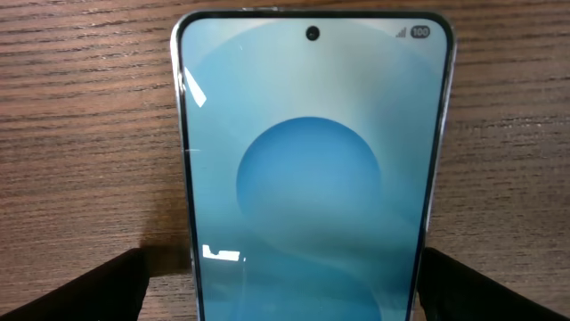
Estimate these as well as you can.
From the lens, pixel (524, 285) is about 10 cm away.
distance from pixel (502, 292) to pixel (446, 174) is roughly 4 cm
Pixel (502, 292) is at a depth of 6 cm.
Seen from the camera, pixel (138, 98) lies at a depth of 9 cm.
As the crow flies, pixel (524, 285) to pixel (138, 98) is 14 cm.
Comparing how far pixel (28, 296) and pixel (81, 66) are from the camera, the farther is pixel (28, 296).
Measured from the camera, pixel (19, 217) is 10 cm away.
